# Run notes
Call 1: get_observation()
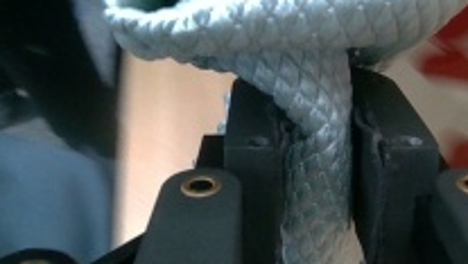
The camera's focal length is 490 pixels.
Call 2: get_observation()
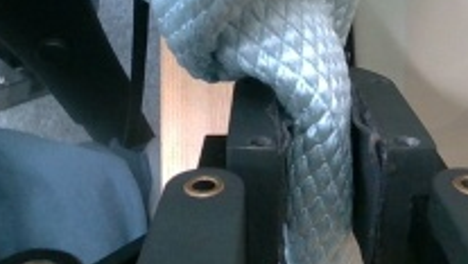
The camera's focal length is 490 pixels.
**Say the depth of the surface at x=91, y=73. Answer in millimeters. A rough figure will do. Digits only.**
377

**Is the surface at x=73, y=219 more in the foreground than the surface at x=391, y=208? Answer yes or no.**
No

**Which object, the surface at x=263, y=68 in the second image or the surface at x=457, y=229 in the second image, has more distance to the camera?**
surface at x=263, y=68 in the second image

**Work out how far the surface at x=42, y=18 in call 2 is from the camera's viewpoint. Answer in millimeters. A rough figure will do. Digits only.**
327

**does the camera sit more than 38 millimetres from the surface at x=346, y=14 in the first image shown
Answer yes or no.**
Yes

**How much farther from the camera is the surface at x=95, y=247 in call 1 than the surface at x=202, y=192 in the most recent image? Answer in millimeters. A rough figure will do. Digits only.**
160

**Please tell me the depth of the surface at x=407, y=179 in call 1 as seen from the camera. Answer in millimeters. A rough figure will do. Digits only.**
72

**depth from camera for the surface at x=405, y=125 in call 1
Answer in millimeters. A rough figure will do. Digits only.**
76

